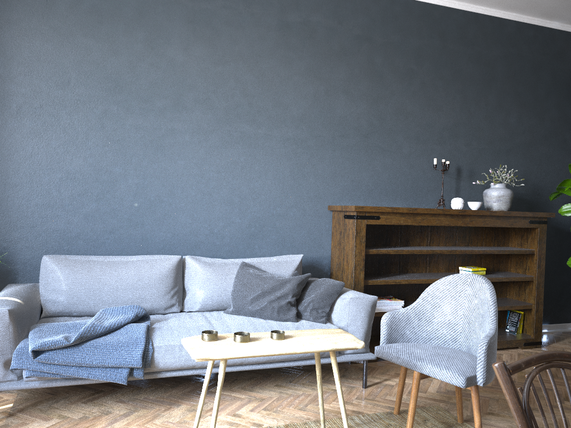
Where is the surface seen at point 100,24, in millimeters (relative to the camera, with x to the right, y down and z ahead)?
(-1267, -1348, 3379)

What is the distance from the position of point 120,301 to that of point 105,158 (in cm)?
102

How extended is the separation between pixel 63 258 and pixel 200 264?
2.77 ft

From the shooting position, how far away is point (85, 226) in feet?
11.1

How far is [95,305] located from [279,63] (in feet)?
7.28

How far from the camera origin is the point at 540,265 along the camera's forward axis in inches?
167

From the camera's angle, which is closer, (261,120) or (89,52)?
(89,52)

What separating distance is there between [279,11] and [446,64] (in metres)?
1.57

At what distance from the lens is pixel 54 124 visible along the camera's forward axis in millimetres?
3302

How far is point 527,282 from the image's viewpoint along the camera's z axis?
4.39 metres

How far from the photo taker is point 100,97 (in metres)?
3.39

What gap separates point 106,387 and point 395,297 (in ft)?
7.78

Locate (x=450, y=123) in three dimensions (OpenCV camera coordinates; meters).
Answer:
(1.46, -0.87, 4.38)

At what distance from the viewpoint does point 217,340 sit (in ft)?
7.09

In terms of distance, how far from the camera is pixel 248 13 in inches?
147

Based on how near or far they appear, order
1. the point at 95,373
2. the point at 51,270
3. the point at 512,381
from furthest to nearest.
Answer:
the point at 51,270
the point at 95,373
the point at 512,381

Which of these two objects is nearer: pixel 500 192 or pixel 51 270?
pixel 51 270

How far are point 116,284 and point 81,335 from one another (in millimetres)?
591

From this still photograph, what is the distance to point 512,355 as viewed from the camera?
400 cm

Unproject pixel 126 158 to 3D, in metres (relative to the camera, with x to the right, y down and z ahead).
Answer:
(-1.11, -0.44, 3.47)

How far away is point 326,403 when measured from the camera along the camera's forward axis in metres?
2.89

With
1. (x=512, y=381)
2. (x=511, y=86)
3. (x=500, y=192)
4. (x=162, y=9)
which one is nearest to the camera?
(x=512, y=381)

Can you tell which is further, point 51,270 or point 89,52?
point 89,52
